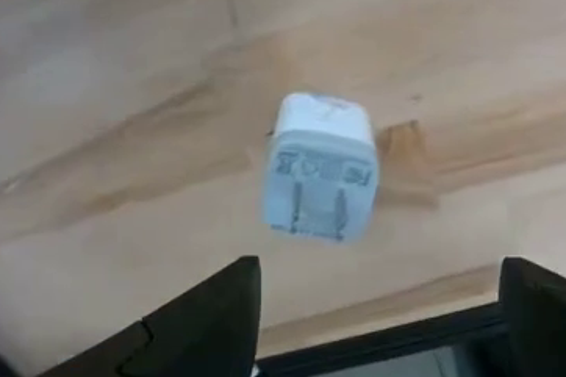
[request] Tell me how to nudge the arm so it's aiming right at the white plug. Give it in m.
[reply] 0.015 m to the left / 0.007 m up
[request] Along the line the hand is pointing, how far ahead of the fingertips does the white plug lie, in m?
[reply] about 0.042 m
